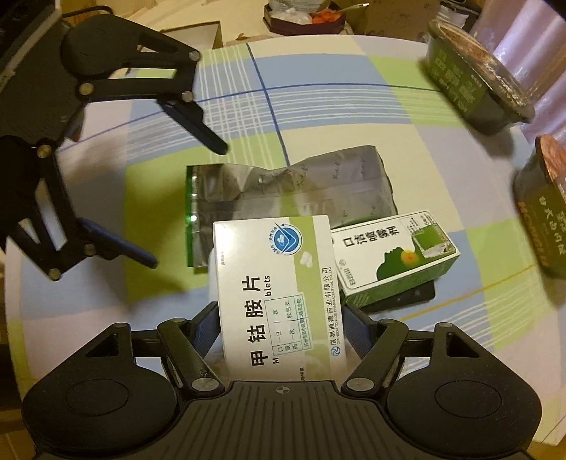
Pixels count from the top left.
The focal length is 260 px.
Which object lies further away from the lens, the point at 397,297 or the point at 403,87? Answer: The point at 403,87.
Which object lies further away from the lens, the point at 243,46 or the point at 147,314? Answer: The point at 243,46.
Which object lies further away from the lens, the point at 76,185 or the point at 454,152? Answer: The point at 454,152.
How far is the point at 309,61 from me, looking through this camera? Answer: 29.0 cm.
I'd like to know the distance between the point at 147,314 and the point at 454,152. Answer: 37.2 cm.
